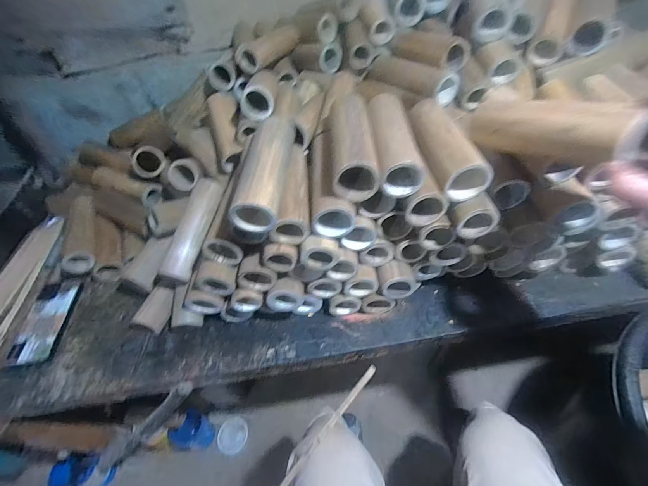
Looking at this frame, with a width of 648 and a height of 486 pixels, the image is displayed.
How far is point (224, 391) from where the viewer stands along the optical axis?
0.89 meters

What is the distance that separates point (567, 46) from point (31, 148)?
1.22 meters

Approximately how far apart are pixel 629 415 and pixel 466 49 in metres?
0.59

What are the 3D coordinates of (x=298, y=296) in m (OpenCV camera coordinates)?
(-0.040, 0.083, 0.473)

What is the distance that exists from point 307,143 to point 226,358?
0.68 metres

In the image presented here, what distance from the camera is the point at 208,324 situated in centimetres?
86.3

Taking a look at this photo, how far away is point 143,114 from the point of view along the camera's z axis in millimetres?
881

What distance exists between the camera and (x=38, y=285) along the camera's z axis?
61.9cm

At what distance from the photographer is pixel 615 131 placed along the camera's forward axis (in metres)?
0.26

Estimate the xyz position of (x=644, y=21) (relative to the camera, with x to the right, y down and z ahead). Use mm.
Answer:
(1053, -727, 1007)

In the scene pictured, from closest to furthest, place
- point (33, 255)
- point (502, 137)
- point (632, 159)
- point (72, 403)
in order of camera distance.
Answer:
point (632, 159) → point (502, 137) → point (33, 255) → point (72, 403)

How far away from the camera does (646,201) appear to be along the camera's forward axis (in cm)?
24.6

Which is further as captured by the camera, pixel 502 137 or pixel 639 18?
pixel 639 18

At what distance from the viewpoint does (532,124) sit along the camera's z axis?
316 mm

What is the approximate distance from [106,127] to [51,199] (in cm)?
23.9

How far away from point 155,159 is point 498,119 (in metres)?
0.63

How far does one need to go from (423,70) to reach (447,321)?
440 mm

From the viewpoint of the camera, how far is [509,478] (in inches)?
14.87

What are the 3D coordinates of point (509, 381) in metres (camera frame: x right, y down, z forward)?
(0.567, 0.423, 0.934)

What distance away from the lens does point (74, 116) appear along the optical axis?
2.735ft

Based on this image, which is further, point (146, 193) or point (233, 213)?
point (146, 193)

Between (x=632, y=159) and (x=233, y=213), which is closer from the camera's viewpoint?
(x=632, y=159)

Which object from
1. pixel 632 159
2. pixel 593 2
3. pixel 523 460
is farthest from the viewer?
pixel 593 2
